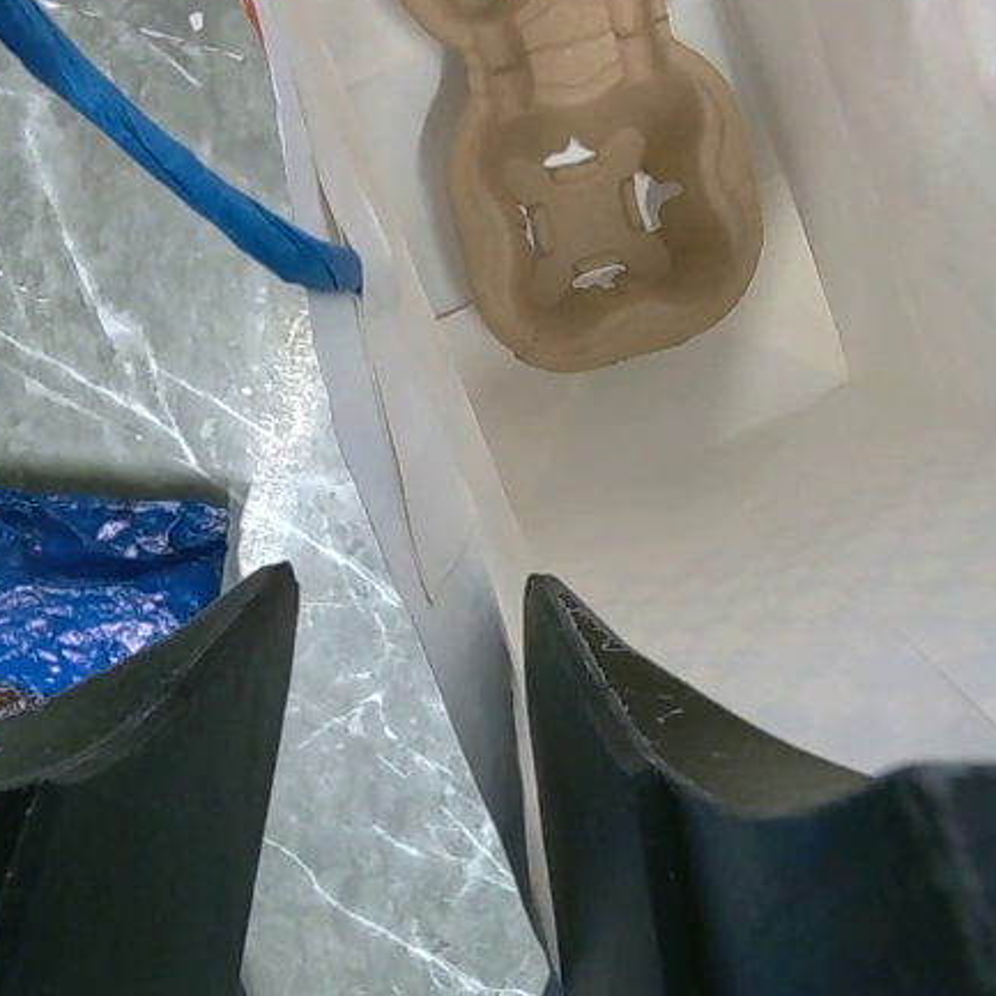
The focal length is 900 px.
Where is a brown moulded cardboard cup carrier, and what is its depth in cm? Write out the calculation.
Location: (601, 180)
Endpoints: (452, 158), (726, 88)
Apparent span = sqrt((726 - 452)**2 + (158 - 88)**2) = 283 px
True span ~ 9.5 cm
Depth = focal length * true span / apparent span = 900 * 9.5 / 283 = 30.2 cm
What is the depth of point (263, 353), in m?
0.370
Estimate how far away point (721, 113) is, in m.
0.302
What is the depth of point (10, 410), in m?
0.376
